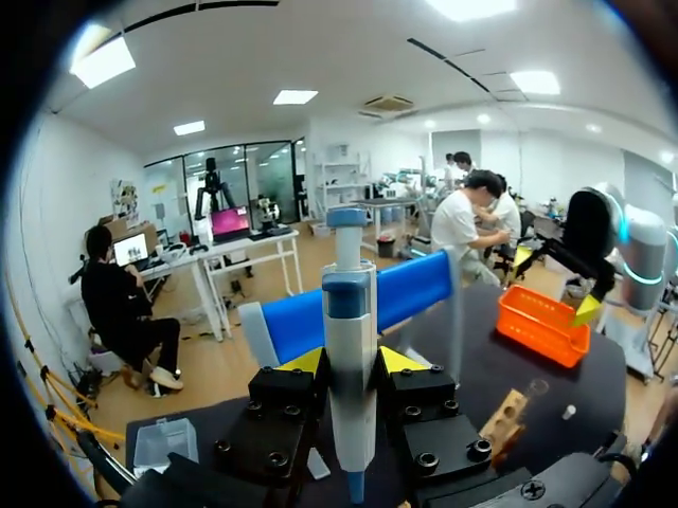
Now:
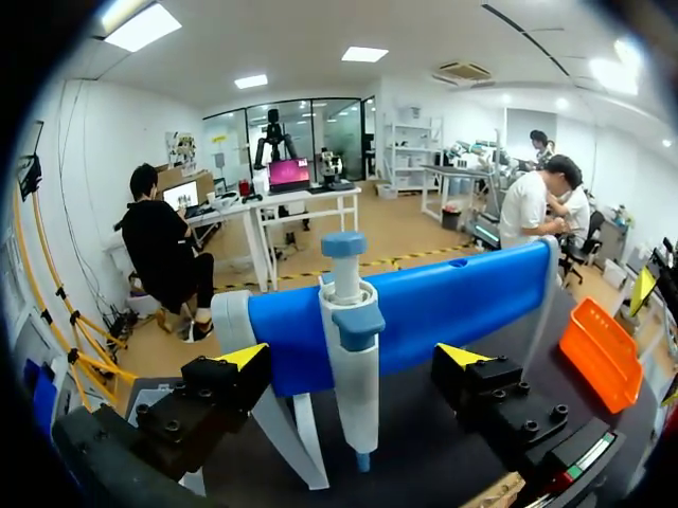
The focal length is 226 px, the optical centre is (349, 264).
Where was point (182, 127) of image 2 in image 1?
[125, 176]
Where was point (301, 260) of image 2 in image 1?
hidden
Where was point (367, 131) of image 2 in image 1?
[298, 172]
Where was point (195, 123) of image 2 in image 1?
[136, 171]
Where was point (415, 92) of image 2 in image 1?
[343, 130]
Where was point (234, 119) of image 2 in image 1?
[173, 167]
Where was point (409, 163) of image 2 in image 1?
[340, 200]
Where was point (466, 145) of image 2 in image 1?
[393, 176]
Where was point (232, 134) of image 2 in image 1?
[171, 183]
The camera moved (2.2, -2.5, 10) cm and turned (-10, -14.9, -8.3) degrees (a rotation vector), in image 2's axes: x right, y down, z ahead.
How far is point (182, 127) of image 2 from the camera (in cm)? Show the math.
In image 1: (125, 176)
Lens distortion: too large to triangulate
Depth by eye ≈ 284.0 cm
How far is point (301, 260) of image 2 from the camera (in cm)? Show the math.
In image 1: hidden, so can't triangulate
Depth by eye ≈ 221.1 cm
